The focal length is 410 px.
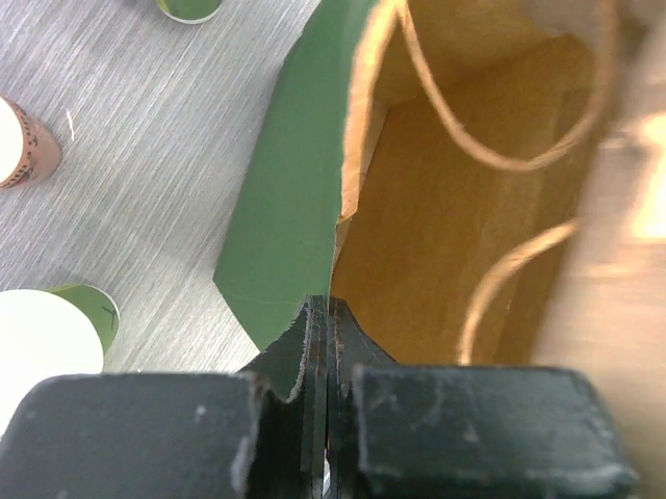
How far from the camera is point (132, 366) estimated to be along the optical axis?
36.8 centimetres

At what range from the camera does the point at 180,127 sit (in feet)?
1.172

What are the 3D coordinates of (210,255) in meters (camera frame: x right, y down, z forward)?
(-0.113, 0.003, 0.374)

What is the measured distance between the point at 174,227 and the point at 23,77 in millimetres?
164

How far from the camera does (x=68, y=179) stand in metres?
0.340

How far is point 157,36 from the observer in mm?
345

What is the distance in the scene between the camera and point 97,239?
0.350 meters

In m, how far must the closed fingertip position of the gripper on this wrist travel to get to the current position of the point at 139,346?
0.287

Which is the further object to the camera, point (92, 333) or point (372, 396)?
point (92, 333)

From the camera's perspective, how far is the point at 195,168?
363 mm

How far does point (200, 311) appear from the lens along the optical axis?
377 millimetres

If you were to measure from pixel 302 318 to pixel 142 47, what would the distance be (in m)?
0.336

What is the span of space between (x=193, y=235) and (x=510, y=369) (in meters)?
0.364

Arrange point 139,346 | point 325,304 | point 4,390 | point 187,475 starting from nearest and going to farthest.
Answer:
point 187,475 < point 325,304 < point 4,390 < point 139,346

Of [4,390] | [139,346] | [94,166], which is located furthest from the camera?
[139,346]

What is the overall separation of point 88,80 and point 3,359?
228 millimetres

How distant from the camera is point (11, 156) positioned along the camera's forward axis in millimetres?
254

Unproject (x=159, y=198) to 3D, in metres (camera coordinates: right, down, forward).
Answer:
(-0.154, -0.047, 0.359)

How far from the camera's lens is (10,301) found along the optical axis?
9.55 inches

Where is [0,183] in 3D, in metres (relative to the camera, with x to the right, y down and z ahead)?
(-0.212, -0.043, 0.257)

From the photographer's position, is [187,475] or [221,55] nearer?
[187,475]

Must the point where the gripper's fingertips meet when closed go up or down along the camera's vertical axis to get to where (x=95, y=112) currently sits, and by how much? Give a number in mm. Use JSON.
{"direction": "up", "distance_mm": 135}

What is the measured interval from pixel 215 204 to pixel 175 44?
0.141 m

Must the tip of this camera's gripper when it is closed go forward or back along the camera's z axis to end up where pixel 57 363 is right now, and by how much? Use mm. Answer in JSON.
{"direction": "forward", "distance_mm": 102}

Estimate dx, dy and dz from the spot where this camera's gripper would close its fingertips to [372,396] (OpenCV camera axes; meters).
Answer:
(0.006, -0.006, -0.116)

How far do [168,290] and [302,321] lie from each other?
0.294 meters

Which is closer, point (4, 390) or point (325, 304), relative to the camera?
point (325, 304)
